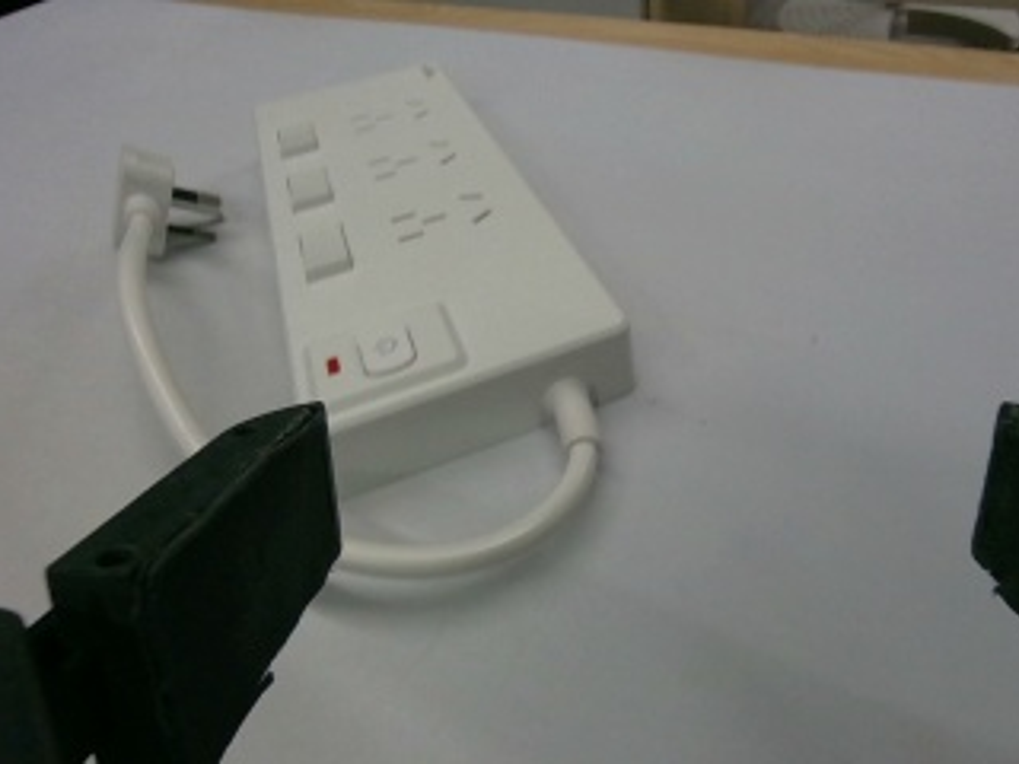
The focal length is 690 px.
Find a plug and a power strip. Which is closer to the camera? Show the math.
Plug: pixel (148, 195), depth ≈ 24.4 cm
Power strip: pixel (450, 307), depth ≈ 19.0 cm
Compare the depths: 19.0 < 24.4
Answer: power strip
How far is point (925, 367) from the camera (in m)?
0.19
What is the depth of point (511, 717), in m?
0.14
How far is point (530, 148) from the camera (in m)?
0.30
